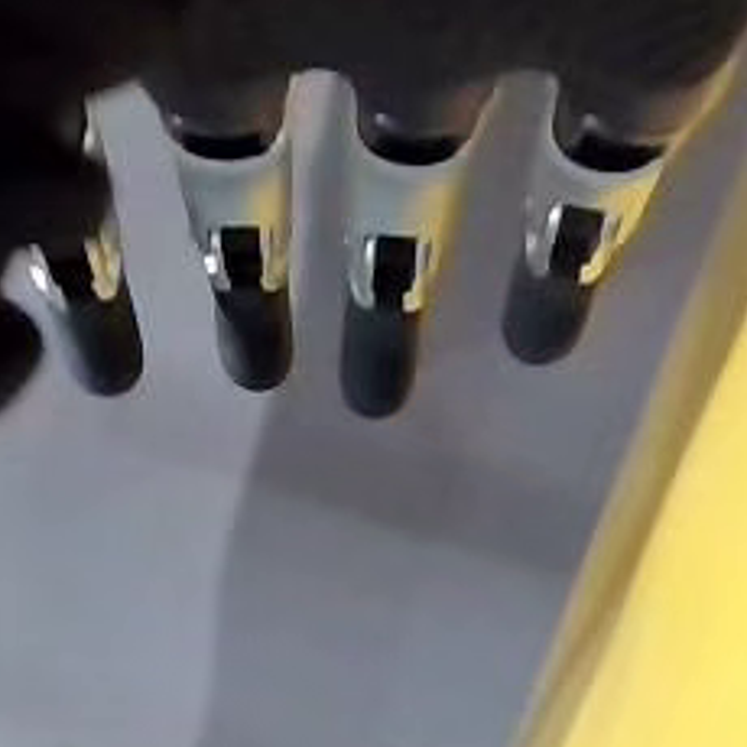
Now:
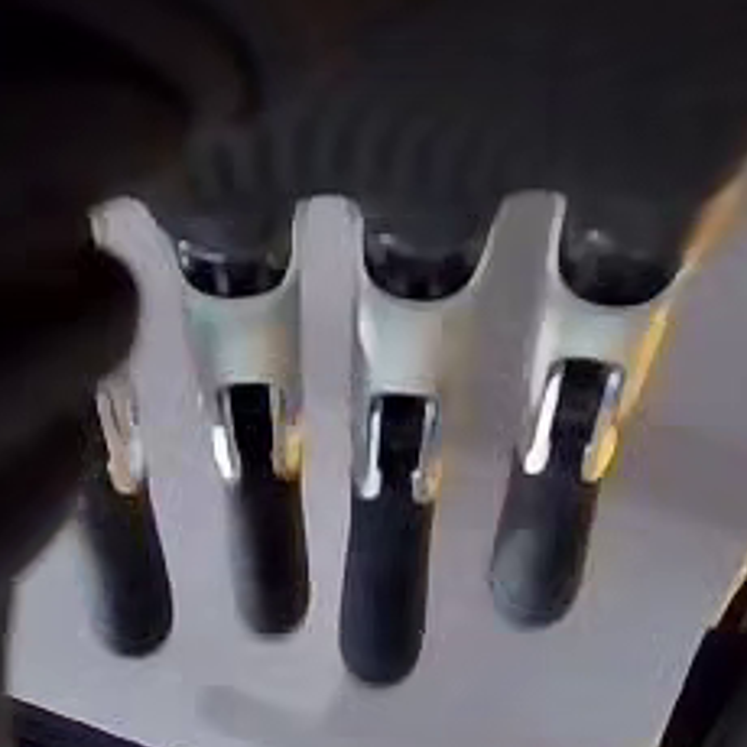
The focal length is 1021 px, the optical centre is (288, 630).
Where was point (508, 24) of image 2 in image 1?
on the gripper
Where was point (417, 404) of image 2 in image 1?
moved
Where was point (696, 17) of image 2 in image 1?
on the gripper
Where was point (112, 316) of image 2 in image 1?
on the gripper
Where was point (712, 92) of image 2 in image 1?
on the gripper
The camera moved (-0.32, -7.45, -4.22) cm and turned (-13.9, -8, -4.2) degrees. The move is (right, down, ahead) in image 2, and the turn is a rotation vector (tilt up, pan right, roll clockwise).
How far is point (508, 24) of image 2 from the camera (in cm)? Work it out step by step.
Same point in image 1: it moves with the camera, so can't triangulate
Depth by eye: about 7.2 cm
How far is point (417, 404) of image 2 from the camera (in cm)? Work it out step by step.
Same point in image 1: it moved, so can't triangulate
Depth by eye: about 15.8 cm
